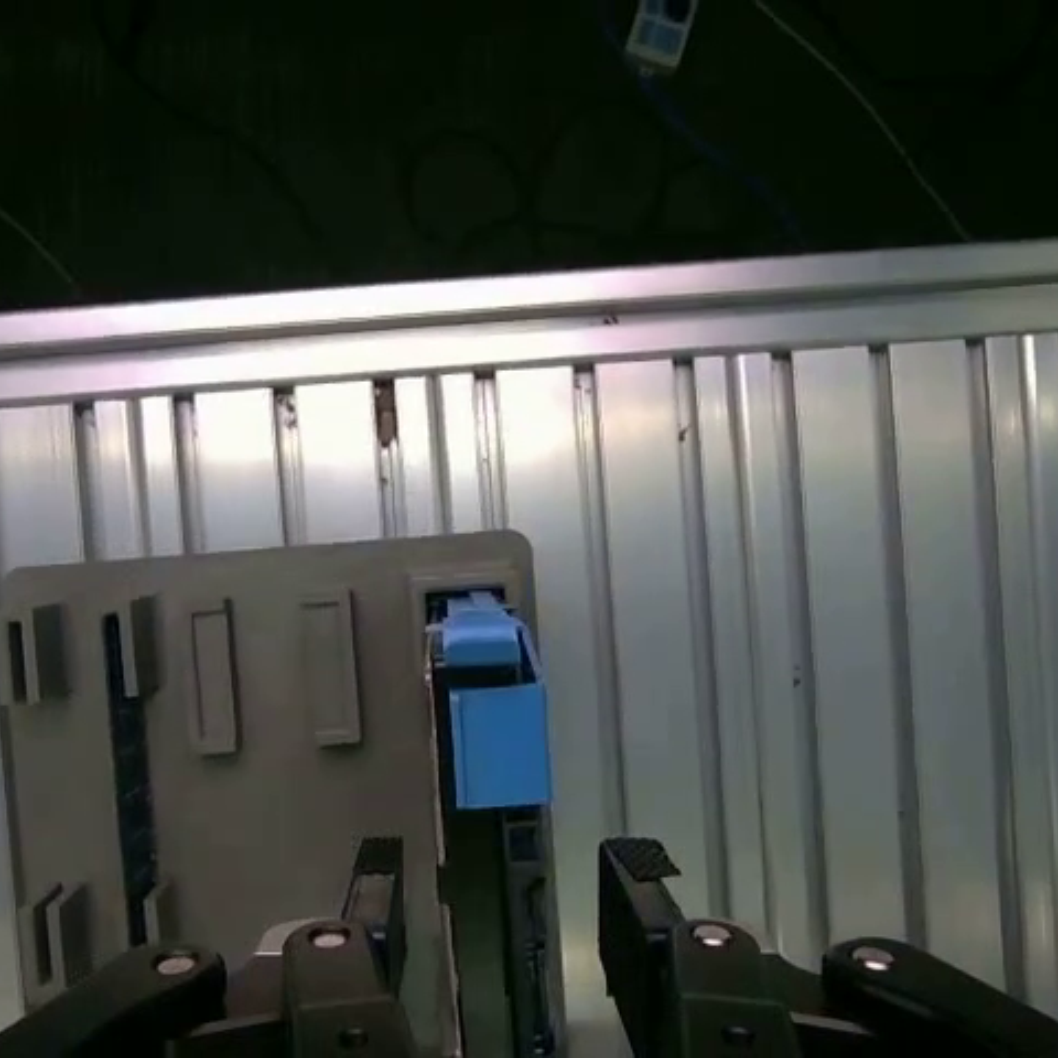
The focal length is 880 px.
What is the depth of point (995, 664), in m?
0.357
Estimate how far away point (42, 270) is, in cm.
118.2
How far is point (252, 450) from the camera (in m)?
0.348
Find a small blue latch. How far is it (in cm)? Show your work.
Position in the image: (488, 651)
Opposite edges: (449, 705), (546, 695)
Apparent span = √((546 − 449)² + (705 − 695)²) = 98 px
Physical span ≈ 2.1 cm
Depth = focal length × physical span / apparent span = 880 × 2.1 / 98 = 18.9 cm
